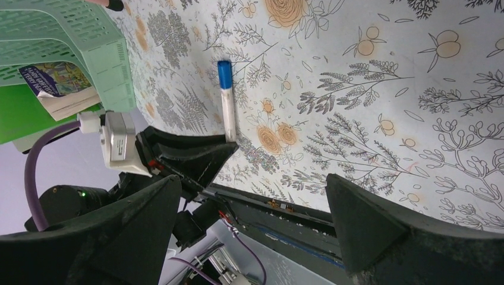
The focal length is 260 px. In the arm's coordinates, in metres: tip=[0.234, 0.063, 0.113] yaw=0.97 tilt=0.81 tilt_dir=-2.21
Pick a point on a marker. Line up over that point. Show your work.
Marker: pixel (223, 65)
Where the gripper would land: (356, 94)
Offset right in the image ≈ -0.158 m
Offset up in the image ≈ -0.038 m (measured parallel to the ground, though from here the point appears above the landing spot)
Image right, in the arm's axes = (cos(yaw), sin(yaw)) = (cos(0.97), sin(0.97)) = (0.565, 0.825)
Image up, in the arm's axes = (-sin(yaw), cos(yaw)) = (-0.825, 0.565)
Move = offset right × image right + offset up × image up = -0.158 × (0.565, 0.825) + (-0.038) × (-0.825, 0.565) = (-0.058, -0.152) m
Target = tip + move = (0.234, 0.063) + (-0.058, -0.152) = (0.176, -0.089) m
Distance to move = √((-0.058)² + (-0.152)²) = 0.163 m
Lined up to begin with (within 0.02 m)? 0.163 ≥ 0.02, so no
